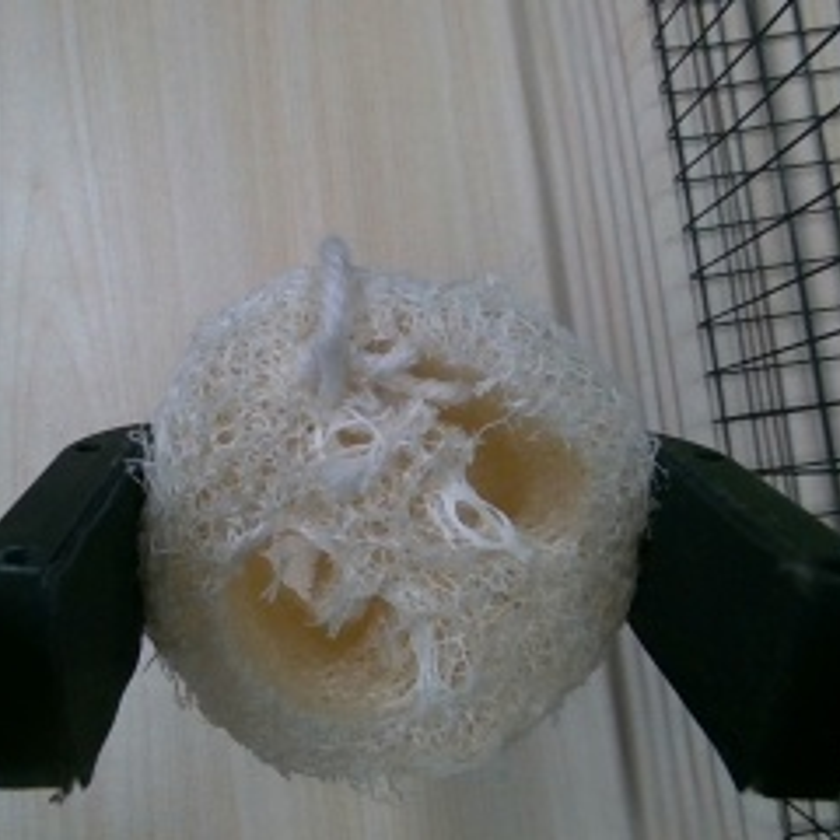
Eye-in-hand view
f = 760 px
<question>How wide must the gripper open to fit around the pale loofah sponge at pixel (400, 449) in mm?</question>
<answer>Roughly 50 millimetres</answer>
